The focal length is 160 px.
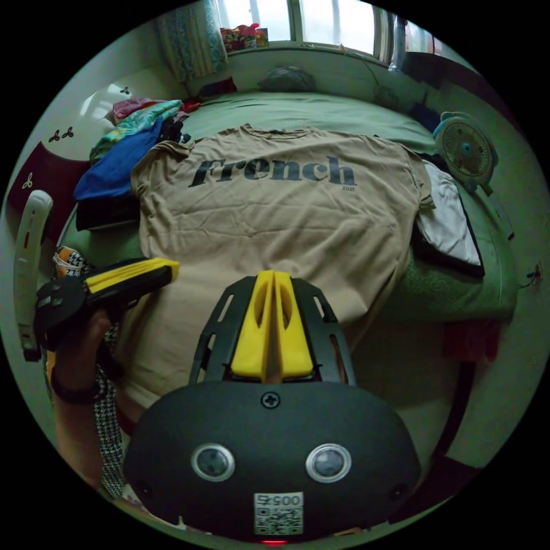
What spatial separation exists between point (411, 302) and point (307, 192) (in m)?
0.285

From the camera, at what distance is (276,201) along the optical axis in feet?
0.893

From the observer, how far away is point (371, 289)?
0.734 ft

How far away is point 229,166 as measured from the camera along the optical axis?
320mm

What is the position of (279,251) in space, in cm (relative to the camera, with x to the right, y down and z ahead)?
(0.4, -4.1, 24.1)

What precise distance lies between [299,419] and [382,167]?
450 millimetres

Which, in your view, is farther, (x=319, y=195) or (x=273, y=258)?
(x=319, y=195)

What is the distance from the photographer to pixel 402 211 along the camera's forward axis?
0.229 meters

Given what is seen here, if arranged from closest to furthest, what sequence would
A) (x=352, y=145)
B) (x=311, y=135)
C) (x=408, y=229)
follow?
(x=408, y=229) → (x=352, y=145) → (x=311, y=135)

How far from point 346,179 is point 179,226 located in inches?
14.44

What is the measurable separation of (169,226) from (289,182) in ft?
0.884

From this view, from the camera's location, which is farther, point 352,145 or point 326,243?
point 352,145

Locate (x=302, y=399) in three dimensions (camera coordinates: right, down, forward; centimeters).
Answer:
(0.9, 4.1, 4.5)

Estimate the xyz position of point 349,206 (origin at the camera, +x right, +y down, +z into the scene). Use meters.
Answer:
(0.134, -0.133, 0.260)

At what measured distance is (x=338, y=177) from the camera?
291 millimetres

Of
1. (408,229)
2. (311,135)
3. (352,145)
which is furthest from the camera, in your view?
(311,135)

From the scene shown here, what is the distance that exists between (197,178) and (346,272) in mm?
393

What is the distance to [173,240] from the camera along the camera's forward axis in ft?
0.916

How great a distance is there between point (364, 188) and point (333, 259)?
193mm

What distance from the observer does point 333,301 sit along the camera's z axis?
8.37 inches

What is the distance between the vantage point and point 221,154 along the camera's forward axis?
34.0cm

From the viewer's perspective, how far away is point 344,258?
0.231 meters

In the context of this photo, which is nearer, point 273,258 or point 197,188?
point 273,258
